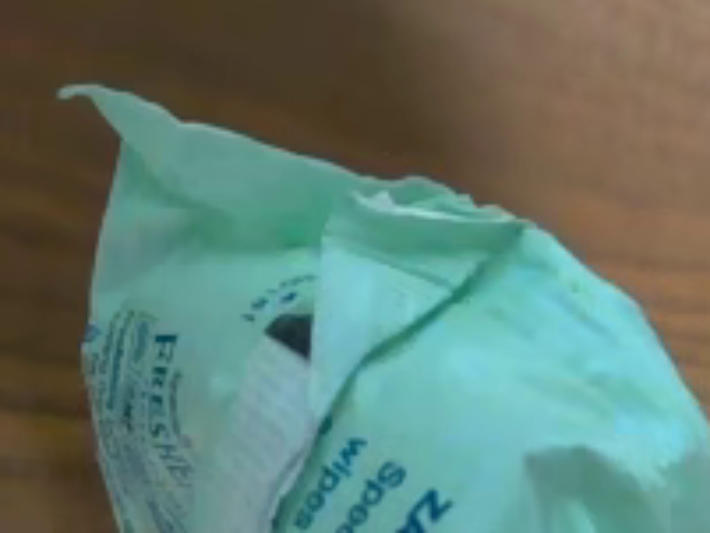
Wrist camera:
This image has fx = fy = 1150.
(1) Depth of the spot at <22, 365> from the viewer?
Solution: 139 mm
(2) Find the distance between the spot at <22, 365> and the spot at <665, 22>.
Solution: 142 mm
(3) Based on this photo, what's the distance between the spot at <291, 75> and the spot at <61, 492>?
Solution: 66 mm
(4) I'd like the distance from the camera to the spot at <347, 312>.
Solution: 79 mm
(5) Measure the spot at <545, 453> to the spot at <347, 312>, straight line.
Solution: 17 mm
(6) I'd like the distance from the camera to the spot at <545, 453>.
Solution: 71 mm
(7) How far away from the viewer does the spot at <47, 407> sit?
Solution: 141 mm
